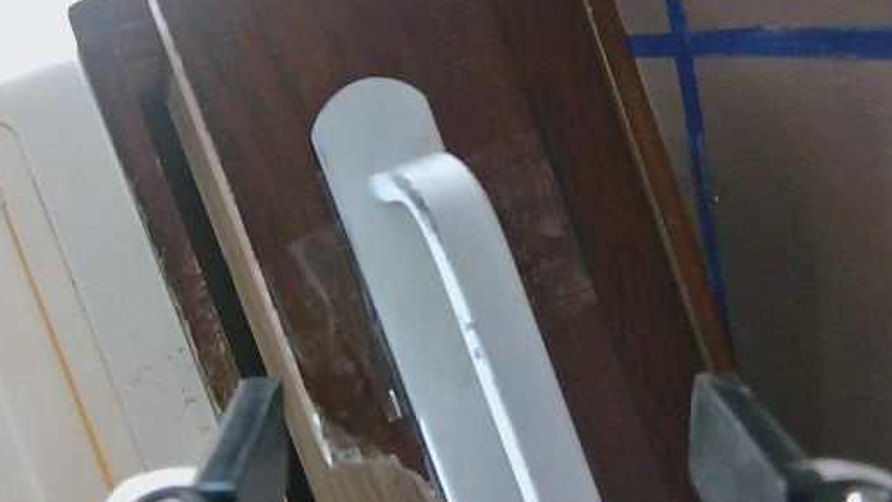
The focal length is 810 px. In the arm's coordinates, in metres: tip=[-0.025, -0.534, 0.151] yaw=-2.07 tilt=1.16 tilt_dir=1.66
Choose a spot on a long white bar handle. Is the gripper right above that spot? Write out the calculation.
Long white bar handle: pixel (461, 317)
Going straight down, the gripper lands at: (499, 383)
Error right in the picture: about -0.010 m
Error up in the picture: about 0.010 m
Picture right, in the arm's axes = (cos(yaw), sin(yaw)) = (cos(-2.07), sin(-2.07)) = (-0.479, -0.878)
Picture up, in the arm's axes = (-sin(yaw), cos(yaw)) = (0.878, -0.479)
Move = error right * picture right + error up * picture up = -0.010 * (-0.479, -0.878) + 0.010 * (0.878, -0.479) = (0.014, 0.004) m
Goal = tip + move = (-0.025, -0.534) + (0.014, 0.004) = (-0.011, -0.530) m
Distance to move = sqrt(0.014^2 + 0.004^2) = 0.015 m
Lined up (within 0.02 m)? 0.015 < 0.02, so yes
